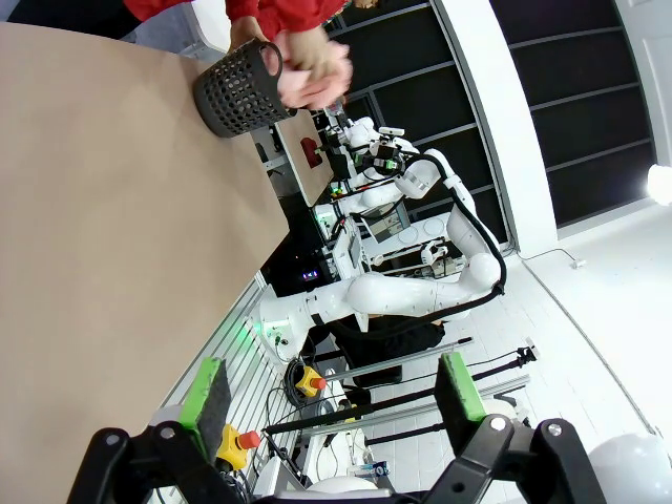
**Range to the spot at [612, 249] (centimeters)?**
~402.2 centimeters

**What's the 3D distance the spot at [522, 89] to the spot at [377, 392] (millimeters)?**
~3875 millimeters

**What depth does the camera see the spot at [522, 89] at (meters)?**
~3.993 meters

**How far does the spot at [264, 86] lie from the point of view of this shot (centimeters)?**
~79.6 centimeters

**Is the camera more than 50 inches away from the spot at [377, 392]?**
yes

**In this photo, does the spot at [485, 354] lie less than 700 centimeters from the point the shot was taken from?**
yes

